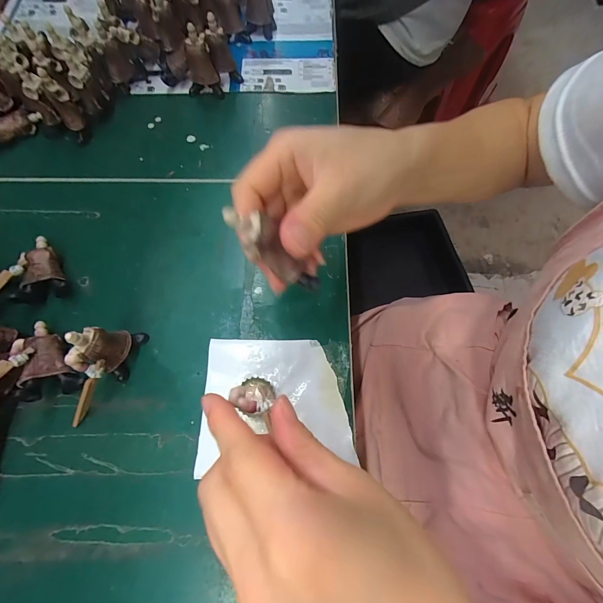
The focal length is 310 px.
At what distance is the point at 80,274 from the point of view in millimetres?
265

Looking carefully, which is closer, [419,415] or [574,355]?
[574,355]

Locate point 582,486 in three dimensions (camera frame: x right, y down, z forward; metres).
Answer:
(0.149, 0.098, 0.162)

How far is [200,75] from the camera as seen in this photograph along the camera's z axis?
0.322 metres

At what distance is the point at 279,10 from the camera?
0.381 m

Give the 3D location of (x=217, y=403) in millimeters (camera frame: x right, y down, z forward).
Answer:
(-42, 51, 152)

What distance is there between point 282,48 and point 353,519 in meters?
0.458

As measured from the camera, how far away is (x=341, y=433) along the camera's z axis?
0.225 m

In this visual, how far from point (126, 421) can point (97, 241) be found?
6.37 inches

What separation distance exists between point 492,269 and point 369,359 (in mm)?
909

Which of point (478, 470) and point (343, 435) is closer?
point (343, 435)

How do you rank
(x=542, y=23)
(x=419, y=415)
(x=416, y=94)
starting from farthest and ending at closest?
(x=542, y=23) → (x=416, y=94) → (x=419, y=415)

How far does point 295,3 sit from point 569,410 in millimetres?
515

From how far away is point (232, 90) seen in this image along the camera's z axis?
34.8 centimetres

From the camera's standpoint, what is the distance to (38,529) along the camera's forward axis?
0.201 meters

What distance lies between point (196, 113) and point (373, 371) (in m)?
0.370

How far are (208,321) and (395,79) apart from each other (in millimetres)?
676

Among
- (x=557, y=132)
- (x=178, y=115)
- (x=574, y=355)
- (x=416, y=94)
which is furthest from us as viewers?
(x=416, y=94)

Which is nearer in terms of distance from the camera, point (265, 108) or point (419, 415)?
point (265, 108)

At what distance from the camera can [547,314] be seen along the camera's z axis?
197 mm

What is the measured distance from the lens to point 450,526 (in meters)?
0.317

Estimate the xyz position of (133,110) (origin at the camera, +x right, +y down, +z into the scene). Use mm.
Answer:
(-183, -208, 332)

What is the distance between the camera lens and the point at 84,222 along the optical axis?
28.3cm
